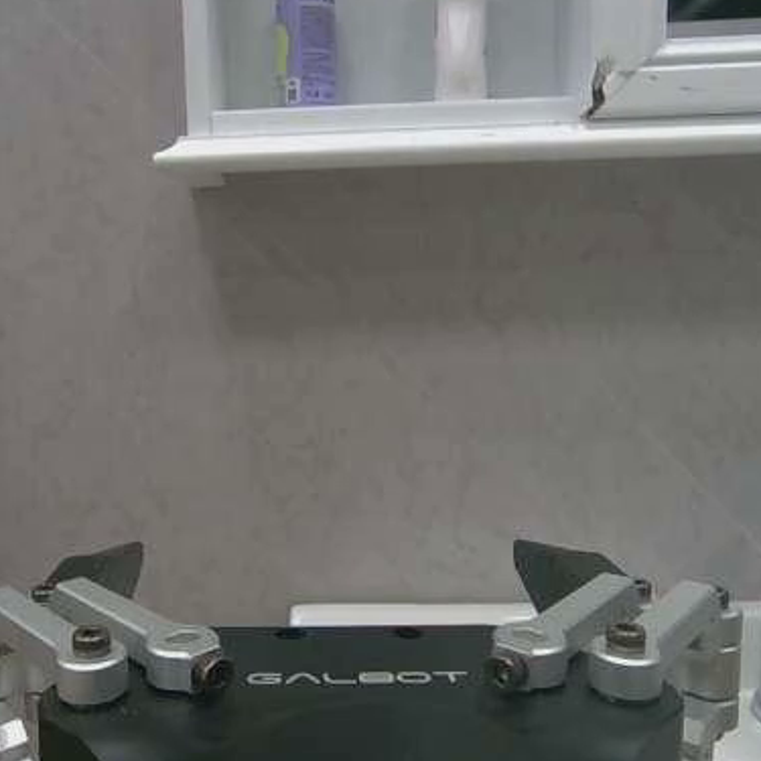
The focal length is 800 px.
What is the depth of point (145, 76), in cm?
64.1
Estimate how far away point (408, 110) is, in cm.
53.9
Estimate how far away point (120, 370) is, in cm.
67.6
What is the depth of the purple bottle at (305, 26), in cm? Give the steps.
True size ≈ 4.2 cm
Opposite edges: (277, 26), (335, 26)
Apparent size = 335 - 277 = 58 px
Depth = focal length × true size / apparent size = 800 × 4.2 / 58 = 57.9 cm
